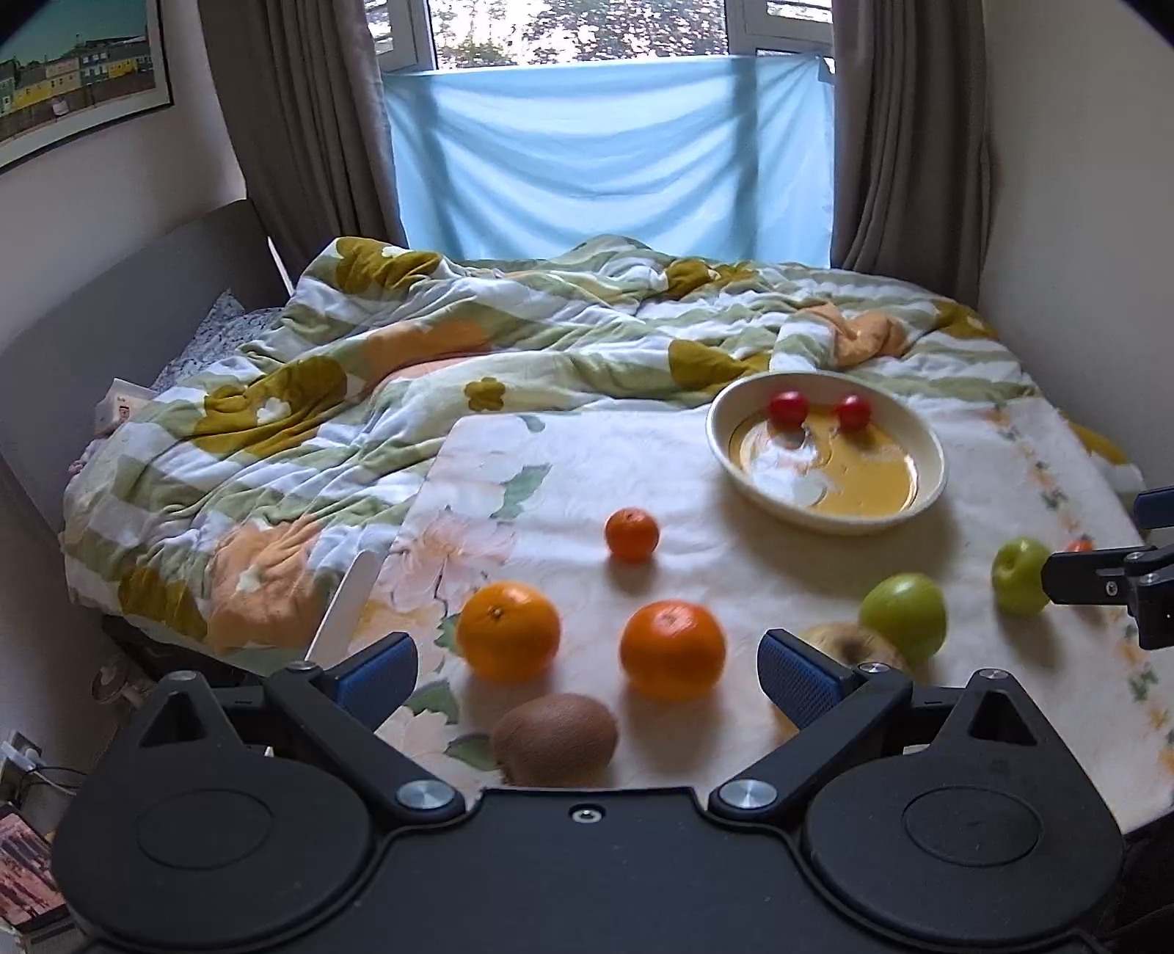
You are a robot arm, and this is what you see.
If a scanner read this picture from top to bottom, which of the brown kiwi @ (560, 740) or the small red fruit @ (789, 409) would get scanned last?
the brown kiwi
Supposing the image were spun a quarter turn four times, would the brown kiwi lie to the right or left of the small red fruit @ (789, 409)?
left
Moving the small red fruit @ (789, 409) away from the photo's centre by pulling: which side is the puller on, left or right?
right
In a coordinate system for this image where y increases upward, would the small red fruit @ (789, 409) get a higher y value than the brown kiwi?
yes
